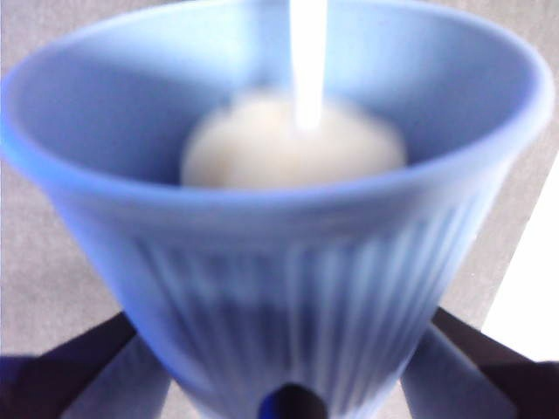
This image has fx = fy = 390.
[request] how far away is the cup at (288, 263) from the camera in this shot
(Unit: metres) Tell me briefly.
[reply] About 0.05 m.
[request] How far do you reckon the surface at (121, 291) is from the cup at (288, 263) in metres? Tell me briefly.
[reply] Estimated: 0.03 m.
[request] Find the depth of the surface at (355, 57). (Unit: metres) Answer in a sentence.
[reply] I'd say 0.10 m.
[request] What distance separates the surface at (514, 331) from the surface at (107, 237) in metres? Answer in a sentence.
[reply] It comes to 0.77 m.
[request] Find the distance between the surface at (327, 386) and the surface at (355, 57). (Unit: metres) Tell me briefly.
[reply] Somewhere around 0.08 m.
[request] For the surface at (399, 278) and the surface at (541, 326), whose distance to the camera is larger? Tell me briefly.
[reply] Farther: the surface at (541, 326)
